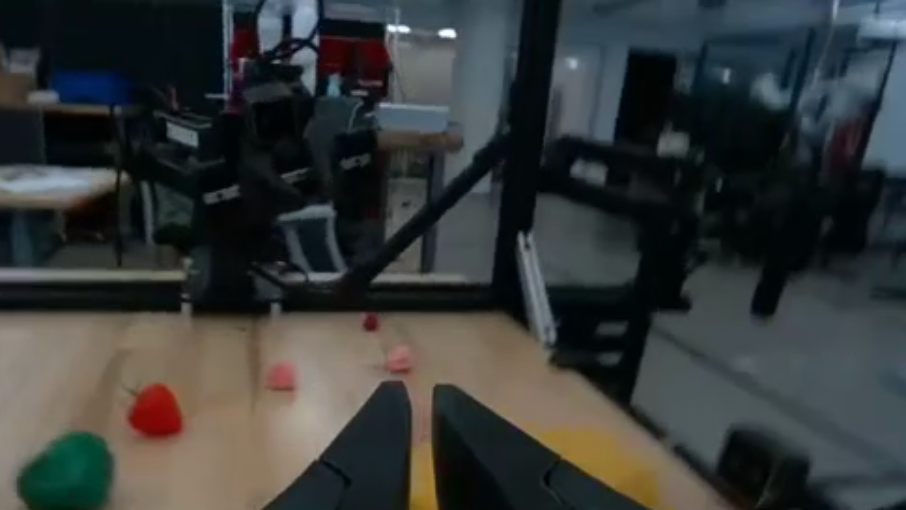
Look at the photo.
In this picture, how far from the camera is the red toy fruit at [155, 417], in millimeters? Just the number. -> 466
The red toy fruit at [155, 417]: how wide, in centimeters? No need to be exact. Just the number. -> 4
